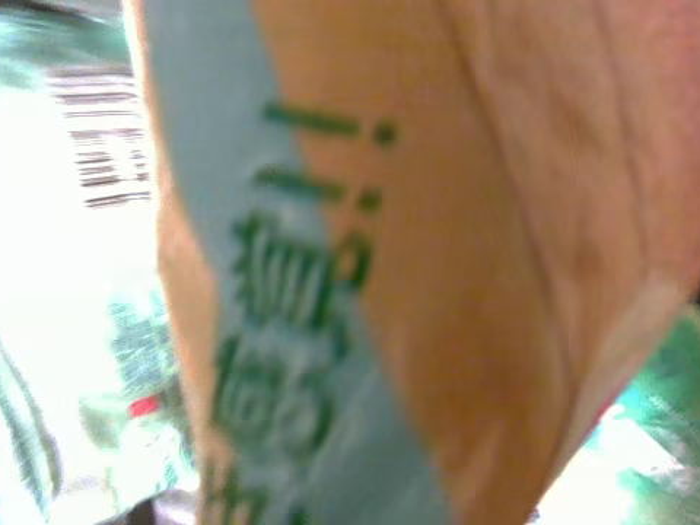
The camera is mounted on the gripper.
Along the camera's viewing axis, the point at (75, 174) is 7.8cm out.
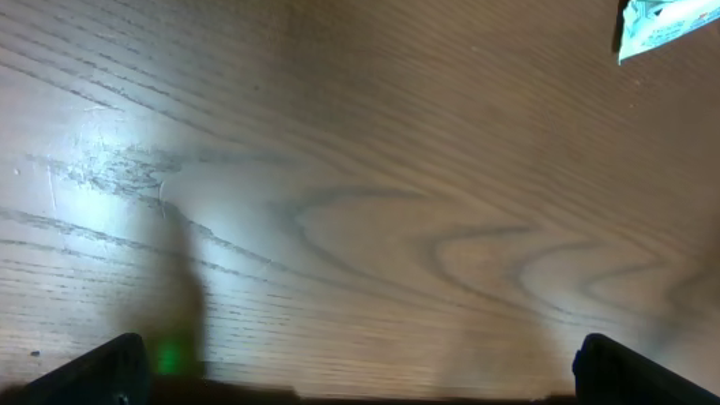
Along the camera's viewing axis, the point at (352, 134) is 26.9cm out.
